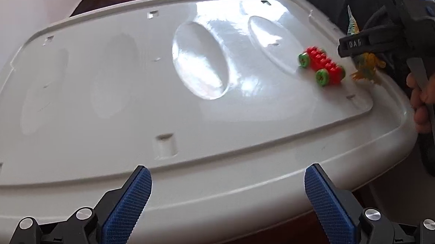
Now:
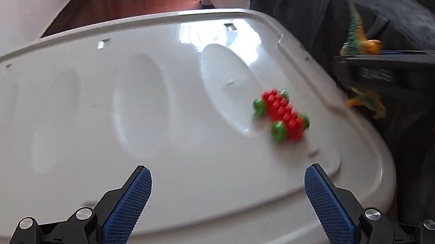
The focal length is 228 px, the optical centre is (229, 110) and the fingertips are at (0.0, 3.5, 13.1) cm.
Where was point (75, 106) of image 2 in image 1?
[135, 62]
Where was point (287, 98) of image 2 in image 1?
[325, 53]
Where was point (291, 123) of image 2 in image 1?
[332, 70]
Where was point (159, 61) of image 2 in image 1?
[209, 27]
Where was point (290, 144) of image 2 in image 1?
[331, 88]
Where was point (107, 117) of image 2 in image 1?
[171, 69]
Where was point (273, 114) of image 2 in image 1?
[316, 64]
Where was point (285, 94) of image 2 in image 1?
[324, 50]
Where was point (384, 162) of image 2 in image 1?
[406, 106]
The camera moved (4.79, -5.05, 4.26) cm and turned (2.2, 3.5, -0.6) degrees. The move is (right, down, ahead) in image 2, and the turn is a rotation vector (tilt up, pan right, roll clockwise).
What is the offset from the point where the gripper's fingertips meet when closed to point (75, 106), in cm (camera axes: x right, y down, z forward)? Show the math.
Same point in image 1: (135, 62)
Lens distortion: too large to triangulate
Depth by eye ~ 23.3 cm
Right of the camera ~ -19.1 cm
Down from the camera ~ -0.5 cm
From the fingertips = (right, down, depth) - fingertips = (-19.1, -0.5, 23.3) - (0.0, 3.5, 13.1) = (-19.1, -4.0, 10.2) cm
Between the fingers? no
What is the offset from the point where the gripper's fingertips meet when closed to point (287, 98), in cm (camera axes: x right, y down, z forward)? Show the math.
Same point in image 1: (325, 53)
Lens distortion: too large to triangulate
Depth by eye ~ 24.6 cm
Right of the camera = (x - centre x) * depth / focal length = (287 - 229) * 24.6 / 228 = 6.3 cm
Down from the camera = (y - centre y) * depth / focal length = (98 - 110) * 24.6 / 228 = -1.3 cm
From the fingertips = (right, down, depth) - fingertips = (6.3, -1.3, 24.6) - (0.0, 3.5, 13.1) = (6.3, -4.8, 11.5) cm
Between the fingers? no
